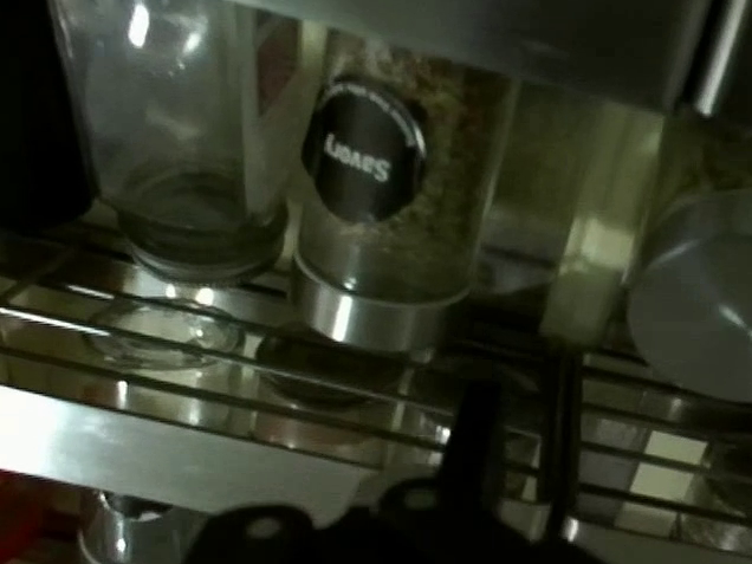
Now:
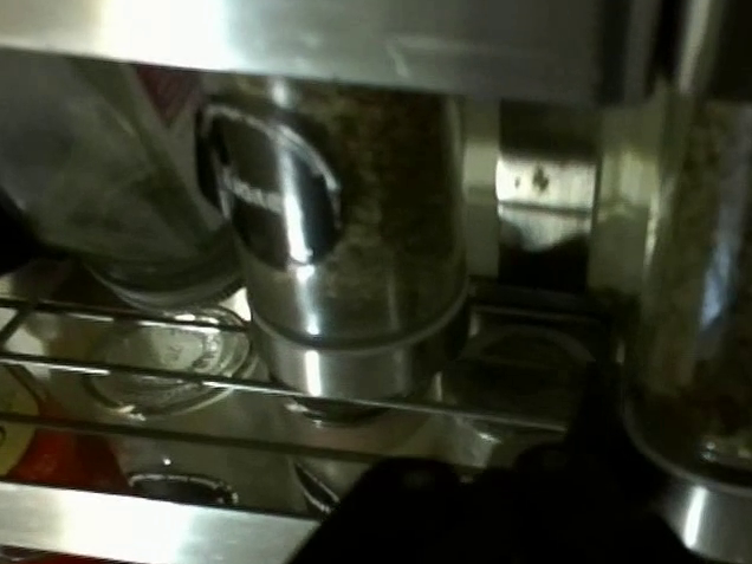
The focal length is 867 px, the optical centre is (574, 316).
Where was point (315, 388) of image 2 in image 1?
[339, 331]
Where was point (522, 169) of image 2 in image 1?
[505, 218]
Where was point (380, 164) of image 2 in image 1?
[453, 150]
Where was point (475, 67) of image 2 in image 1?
[573, 70]
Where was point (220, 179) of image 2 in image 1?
[321, 144]
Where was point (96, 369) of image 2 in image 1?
[96, 330]
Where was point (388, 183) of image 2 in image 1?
[454, 167]
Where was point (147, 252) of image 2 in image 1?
[194, 222]
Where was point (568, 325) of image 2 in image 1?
[518, 360]
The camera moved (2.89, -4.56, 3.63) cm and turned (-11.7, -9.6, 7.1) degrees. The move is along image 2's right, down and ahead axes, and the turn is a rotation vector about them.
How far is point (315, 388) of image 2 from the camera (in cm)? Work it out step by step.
Match in image 1: (339, 331)
Lens distortion: small
Without the rotation = (339, 331) rotated by (11.7, 9.6, -7.1) degrees = (480, 174)
Parallax in y = 174 − 388 = -214 px
Pixels from centre = 174 − 316 = -142 px
Depth = (focal length × move down − pixels from centre × move ahead) / parallax = (867 × (-4.56) − (-142) × 3.63) / (-214) = (-3953.52 − (-515.46)) / (-214) = -3438.06 / (-214) = 16.1 cm
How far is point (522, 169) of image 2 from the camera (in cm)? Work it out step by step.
Match in image 1: (505, 218)
Lens distortion: small
Without the rotation = (505, 218) rotated by (11.7, 9.6, -7.1) degrees = (627, 33)
Parallax in y = 33 − 169 = -136 px
Pixels from centre = 33 − 316 = -283 px
Depth = (focal length × move down − pixels from centre × move ahead) / parallax = (867 × (-4.56) − (-283) × 3.63) / (-136) = (-3953.52 − (-1027.29)) / (-136) = -2926.23 / (-136) = 21.5 cm
